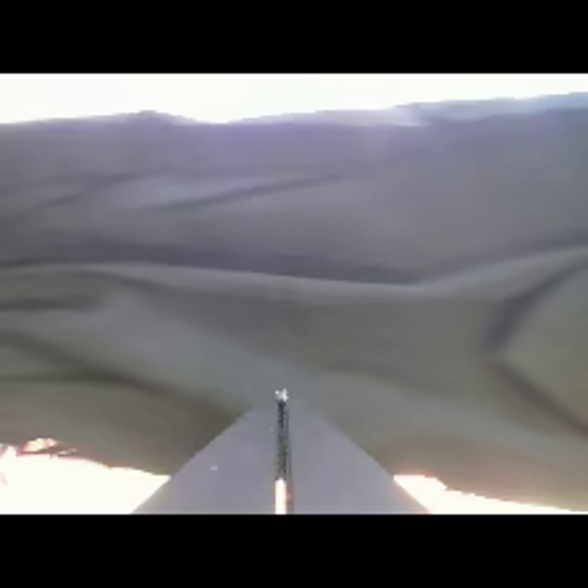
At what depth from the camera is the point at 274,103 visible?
1.315 feet

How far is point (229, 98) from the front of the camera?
0.402 m

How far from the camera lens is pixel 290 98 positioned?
39.9 cm

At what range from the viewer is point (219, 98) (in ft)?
1.320

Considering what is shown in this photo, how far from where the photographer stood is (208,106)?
402mm

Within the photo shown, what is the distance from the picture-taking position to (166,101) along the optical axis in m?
0.405
